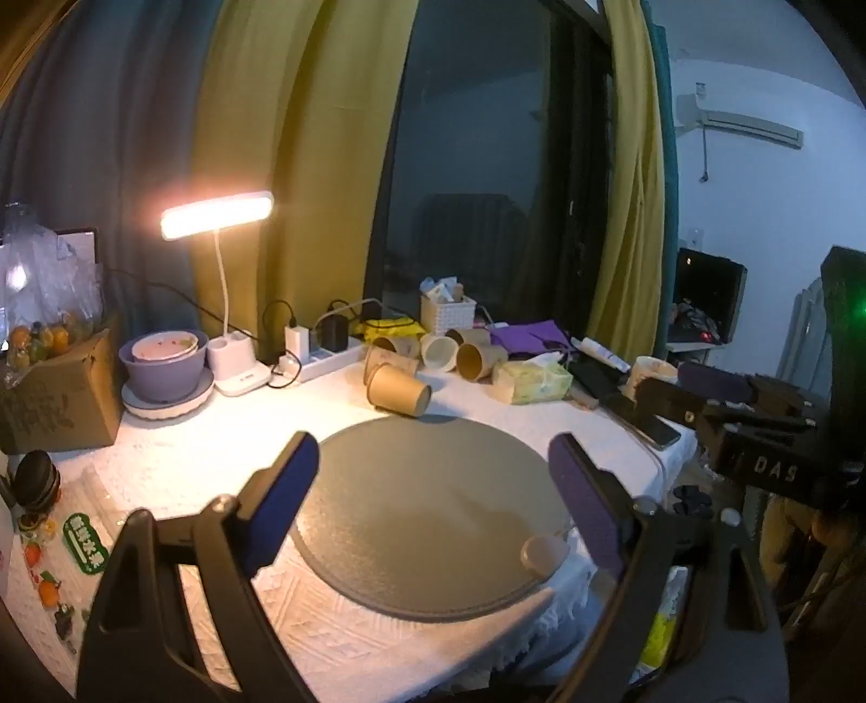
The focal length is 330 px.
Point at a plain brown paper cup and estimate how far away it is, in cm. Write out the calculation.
Location: (458, 338)
Opposite edges: (445, 335), (490, 336)
Size in pixels = sqrt((490 - 445)**2 + (336 - 335)**2) = 45 px
True size ~ 9.8 cm
Depth = focal length * true size / size in pixels = 330 * 9.8 / 45 = 71.9 cm
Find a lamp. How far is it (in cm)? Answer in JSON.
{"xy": [233, 362], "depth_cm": 49.5}
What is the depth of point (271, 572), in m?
0.213
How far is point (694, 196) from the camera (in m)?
1.441
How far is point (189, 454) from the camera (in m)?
0.318
